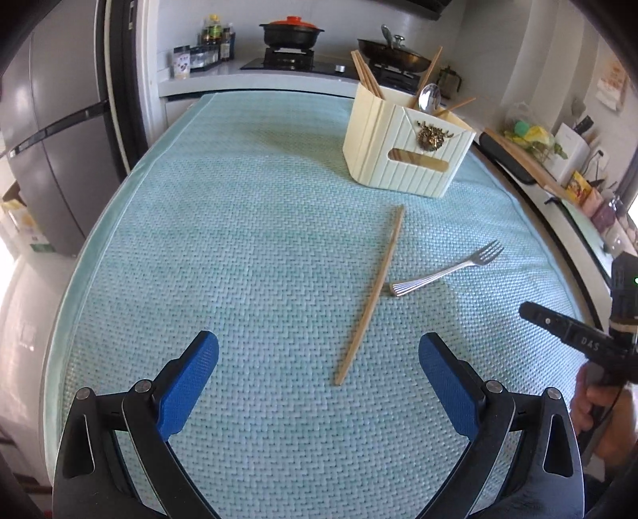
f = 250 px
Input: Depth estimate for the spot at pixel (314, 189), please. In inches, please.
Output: 11.8 in
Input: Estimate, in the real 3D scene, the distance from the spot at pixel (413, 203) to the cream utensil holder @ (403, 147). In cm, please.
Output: 8.0 cm
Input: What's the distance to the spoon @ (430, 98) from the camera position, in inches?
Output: 11.8 in
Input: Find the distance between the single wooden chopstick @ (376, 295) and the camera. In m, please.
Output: 0.209 m
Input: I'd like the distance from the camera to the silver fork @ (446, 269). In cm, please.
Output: 25.1 cm
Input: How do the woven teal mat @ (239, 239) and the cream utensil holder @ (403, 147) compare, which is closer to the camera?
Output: the woven teal mat
